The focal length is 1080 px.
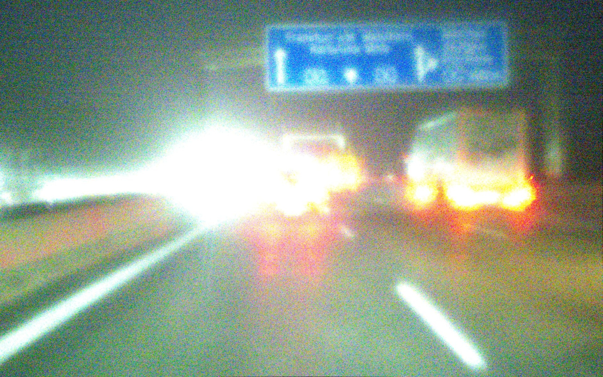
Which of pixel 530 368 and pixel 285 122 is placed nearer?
pixel 530 368

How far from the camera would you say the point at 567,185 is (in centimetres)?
3863

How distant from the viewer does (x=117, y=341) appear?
10.1 m

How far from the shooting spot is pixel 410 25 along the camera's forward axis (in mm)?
57739

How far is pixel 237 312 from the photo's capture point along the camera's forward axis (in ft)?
40.7

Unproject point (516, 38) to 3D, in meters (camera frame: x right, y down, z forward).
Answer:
(11.64, -7.78, 57.72)

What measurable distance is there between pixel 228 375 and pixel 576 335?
12.8 feet

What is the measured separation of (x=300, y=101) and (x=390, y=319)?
153 ft

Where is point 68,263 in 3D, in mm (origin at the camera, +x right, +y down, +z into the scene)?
(-3501, 1193, 16335)

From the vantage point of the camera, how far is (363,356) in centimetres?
924

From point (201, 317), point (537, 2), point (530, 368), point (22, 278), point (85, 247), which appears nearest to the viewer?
point (530, 368)

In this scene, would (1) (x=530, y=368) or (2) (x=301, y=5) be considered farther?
(2) (x=301, y=5)

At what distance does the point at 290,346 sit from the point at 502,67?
50.1 meters

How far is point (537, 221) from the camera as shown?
39017mm

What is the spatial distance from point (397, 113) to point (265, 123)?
280 inches

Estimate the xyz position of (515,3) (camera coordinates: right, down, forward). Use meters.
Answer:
(11.54, -9.61, 57.40)

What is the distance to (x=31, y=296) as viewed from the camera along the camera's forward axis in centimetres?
1333

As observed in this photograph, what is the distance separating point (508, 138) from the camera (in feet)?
128

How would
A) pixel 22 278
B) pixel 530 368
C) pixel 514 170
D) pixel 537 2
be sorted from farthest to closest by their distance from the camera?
pixel 537 2, pixel 514 170, pixel 22 278, pixel 530 368

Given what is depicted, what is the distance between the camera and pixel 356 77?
57.7 m

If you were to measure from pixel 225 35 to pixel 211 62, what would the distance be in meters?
1.64

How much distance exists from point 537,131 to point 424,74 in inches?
766
